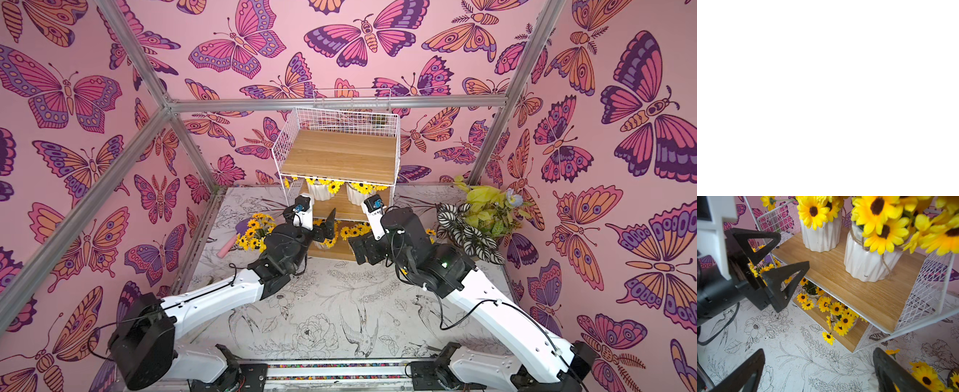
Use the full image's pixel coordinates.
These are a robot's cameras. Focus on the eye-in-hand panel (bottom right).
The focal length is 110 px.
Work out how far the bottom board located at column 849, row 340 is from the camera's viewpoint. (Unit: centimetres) 39.0 cm
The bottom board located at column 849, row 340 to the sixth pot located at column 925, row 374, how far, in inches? 7.7 in
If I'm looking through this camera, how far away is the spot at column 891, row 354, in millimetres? 282 mm
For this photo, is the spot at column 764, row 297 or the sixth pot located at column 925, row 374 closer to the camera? The spot at column 764, row 297
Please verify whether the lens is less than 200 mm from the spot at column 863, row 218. Yes
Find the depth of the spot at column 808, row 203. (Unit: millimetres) 130 mm
